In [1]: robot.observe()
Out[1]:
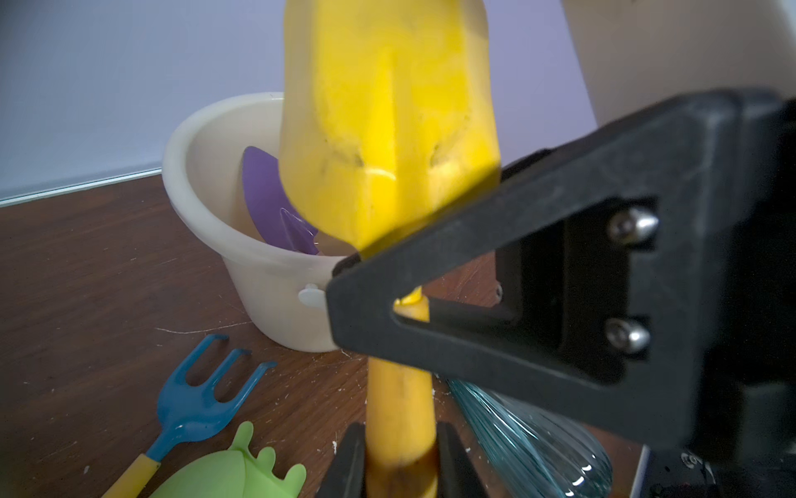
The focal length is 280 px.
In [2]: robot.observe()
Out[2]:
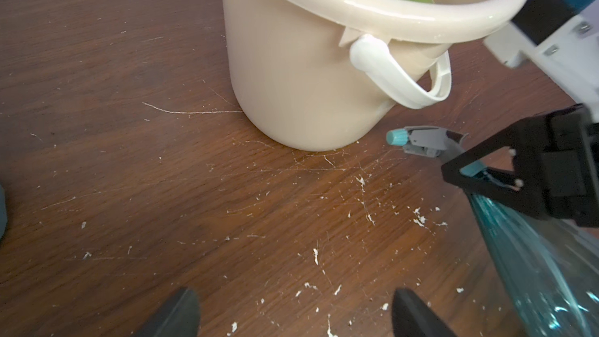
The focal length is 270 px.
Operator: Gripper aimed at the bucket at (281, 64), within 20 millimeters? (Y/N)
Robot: N
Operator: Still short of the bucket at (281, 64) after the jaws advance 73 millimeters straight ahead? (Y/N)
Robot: Y
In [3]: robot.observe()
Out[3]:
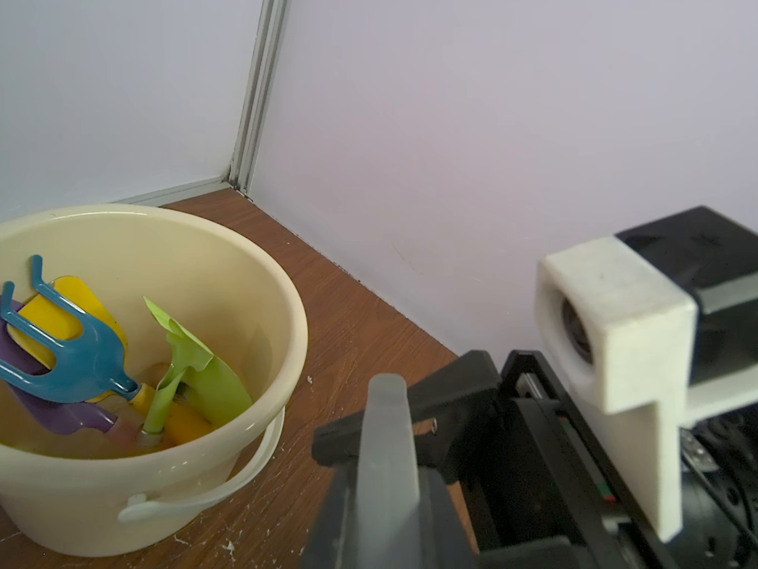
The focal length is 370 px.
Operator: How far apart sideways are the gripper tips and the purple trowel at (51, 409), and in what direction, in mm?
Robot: 227 to the left
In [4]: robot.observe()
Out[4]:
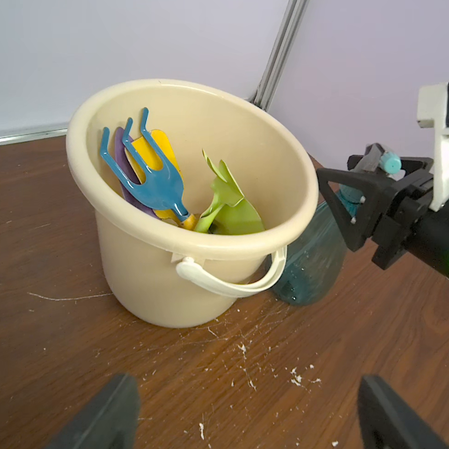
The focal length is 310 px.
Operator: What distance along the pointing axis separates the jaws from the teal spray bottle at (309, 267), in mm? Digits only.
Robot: 232
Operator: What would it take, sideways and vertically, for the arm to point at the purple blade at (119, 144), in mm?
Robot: 113 to the left; 4 up
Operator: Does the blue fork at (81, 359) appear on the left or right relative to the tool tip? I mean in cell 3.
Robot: left
